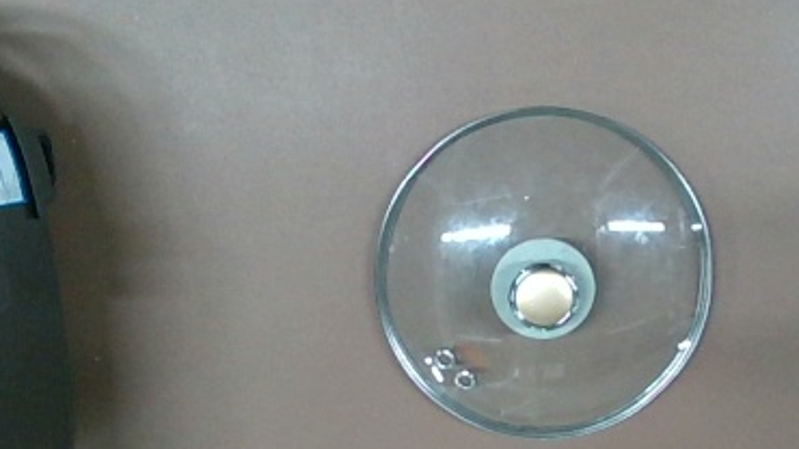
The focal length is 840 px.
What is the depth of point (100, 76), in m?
0.573
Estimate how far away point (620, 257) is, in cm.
59.7
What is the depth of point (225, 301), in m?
0.606
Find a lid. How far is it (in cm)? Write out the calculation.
Location: (547, 247)
Opposite edges: (376, 273), (711, 273)
Apparent size = 711 - 376 = 335 px
Physical size ~ 23.9 cm
Distance from the camera = focal length * physical size / apparent size = 840 * 23.9 / 335 = 59.9 cm
